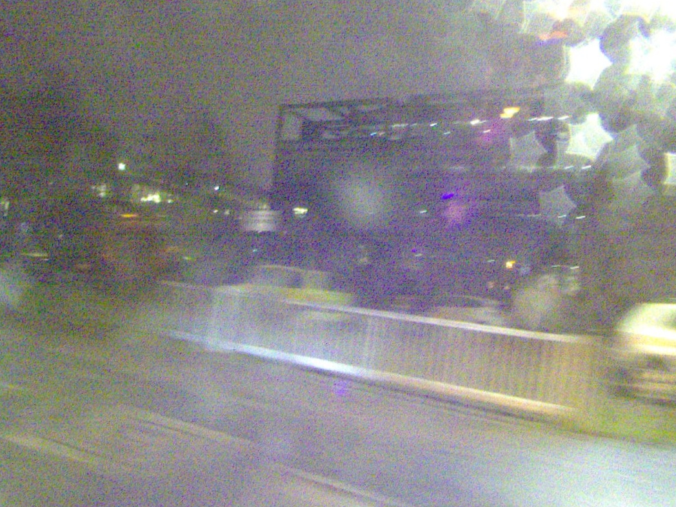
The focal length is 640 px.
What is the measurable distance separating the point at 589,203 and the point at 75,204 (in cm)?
3615

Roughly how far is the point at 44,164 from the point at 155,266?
3.33 metres

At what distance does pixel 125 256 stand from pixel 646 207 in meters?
35.3

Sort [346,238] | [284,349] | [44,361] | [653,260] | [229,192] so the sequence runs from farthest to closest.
1. [346,238]
2. [229,192]
3. [653,260]
4. [284,349]
5. [44,361]

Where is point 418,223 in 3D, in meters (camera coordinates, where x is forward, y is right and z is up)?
(50.64, 6.44, 2.24)

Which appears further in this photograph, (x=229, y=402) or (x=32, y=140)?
(x=32, y=140)

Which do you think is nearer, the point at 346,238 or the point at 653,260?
the point at 653,260

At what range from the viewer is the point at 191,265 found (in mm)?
17171

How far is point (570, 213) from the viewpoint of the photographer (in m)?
48.5

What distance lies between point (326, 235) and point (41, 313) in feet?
137

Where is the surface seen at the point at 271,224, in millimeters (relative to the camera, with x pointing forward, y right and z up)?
(12876, -1307, 528)

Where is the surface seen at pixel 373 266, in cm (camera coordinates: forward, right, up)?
(5357, 306, -112)

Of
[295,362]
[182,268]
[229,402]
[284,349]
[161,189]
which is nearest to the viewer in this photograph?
[229,402]

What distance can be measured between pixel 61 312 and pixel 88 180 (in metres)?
4.14

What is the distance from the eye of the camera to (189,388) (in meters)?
8.05

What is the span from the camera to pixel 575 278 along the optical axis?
47.9 m

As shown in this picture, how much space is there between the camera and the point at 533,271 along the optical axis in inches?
1767

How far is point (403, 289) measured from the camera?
1609 centimetres

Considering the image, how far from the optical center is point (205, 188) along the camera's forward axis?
167ft

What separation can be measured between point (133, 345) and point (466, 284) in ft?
129

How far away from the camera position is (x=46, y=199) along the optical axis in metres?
16.4

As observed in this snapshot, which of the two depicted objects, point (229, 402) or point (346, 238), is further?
point (346, 238)

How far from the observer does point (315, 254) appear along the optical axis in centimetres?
5672
